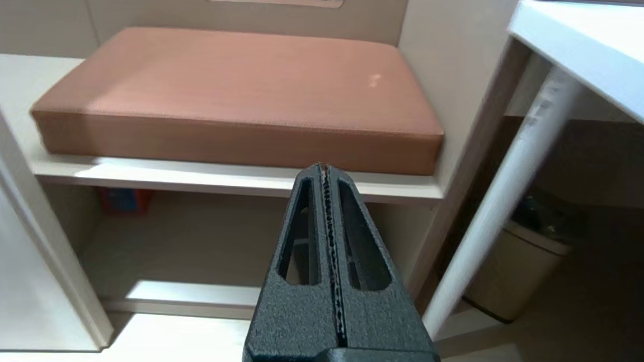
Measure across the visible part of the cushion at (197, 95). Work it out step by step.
Physical size ≈ 67.6 cm
Edges: (51, 87), (433, 109)
Apparent size = √((433 - 51)² + (109 - 87)²) = 383 px
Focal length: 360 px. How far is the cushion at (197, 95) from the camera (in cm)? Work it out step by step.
Distance = focal length · physical size / apparent size = 360 · 67.6 / 383 = 63.5 cm
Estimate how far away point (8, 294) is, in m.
0.66
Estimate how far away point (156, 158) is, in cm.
63.3
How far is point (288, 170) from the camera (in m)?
0.63
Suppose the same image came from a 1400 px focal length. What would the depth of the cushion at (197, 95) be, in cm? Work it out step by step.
Distance = focal length · physical size / apparent size = 1400 · 67.6 / 383 = 247.1 cm
